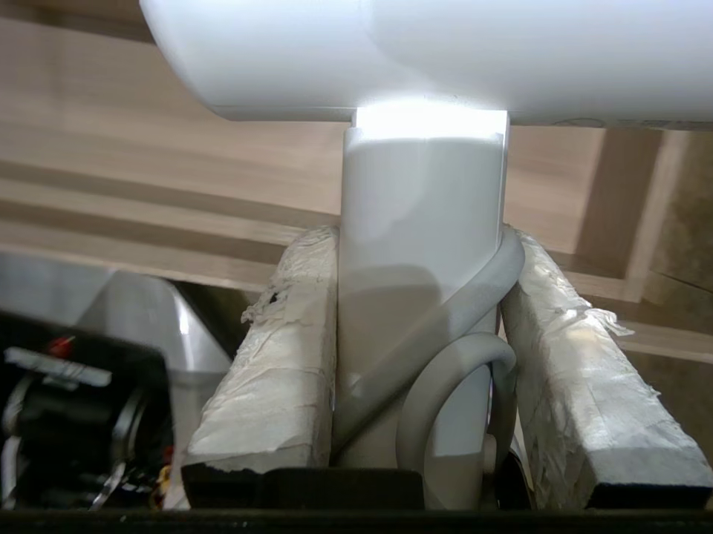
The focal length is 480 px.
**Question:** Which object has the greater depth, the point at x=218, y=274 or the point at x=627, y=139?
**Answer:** point at x=627, y=139

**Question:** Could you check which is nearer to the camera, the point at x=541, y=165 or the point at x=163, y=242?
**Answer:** point at x=163, y=242

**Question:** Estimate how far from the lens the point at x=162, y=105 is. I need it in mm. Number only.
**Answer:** 524

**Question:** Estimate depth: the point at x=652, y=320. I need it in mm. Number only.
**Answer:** 374

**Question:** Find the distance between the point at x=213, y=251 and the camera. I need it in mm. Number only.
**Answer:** 387

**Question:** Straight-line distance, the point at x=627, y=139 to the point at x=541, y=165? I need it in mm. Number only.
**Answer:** 88

